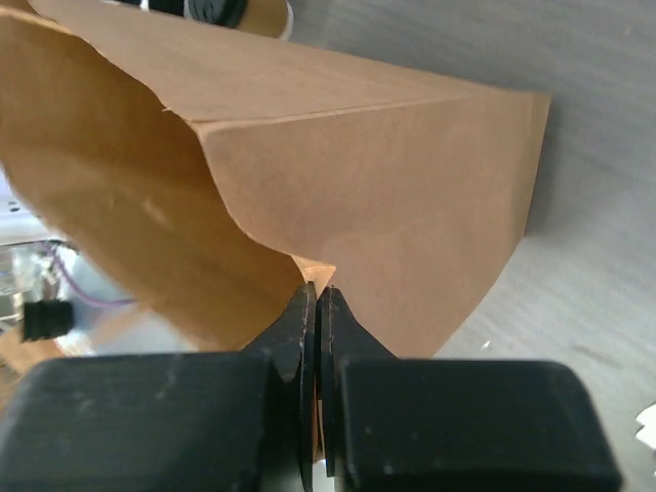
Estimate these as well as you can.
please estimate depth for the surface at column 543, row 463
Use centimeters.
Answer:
Approximately 3 centimeters
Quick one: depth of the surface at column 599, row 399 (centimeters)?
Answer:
Approximately 33 centimeters
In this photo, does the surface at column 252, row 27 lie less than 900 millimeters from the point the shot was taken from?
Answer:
Yes
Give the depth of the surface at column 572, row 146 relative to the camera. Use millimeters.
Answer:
Approximately 330 millimeters
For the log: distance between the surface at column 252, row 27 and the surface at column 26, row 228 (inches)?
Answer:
Approximately 15 inches
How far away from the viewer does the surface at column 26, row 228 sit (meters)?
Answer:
Approximately 0.50 meters
